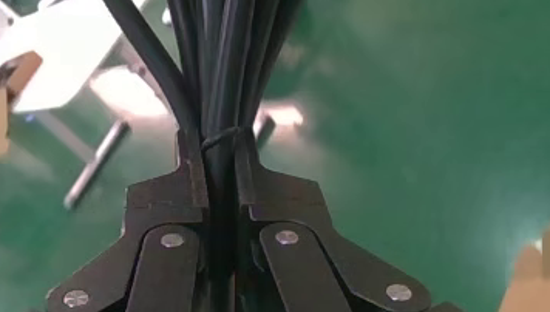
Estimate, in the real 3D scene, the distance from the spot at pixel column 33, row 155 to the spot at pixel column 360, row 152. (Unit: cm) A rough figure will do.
190
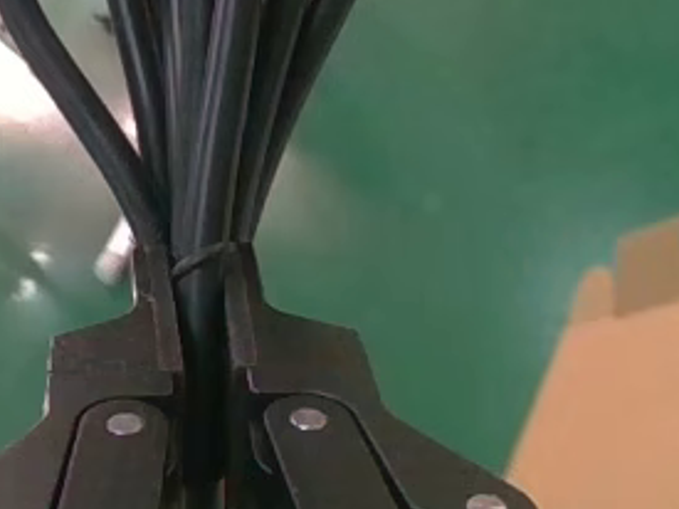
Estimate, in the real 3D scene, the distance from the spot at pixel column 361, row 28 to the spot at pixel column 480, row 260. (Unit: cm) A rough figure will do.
68
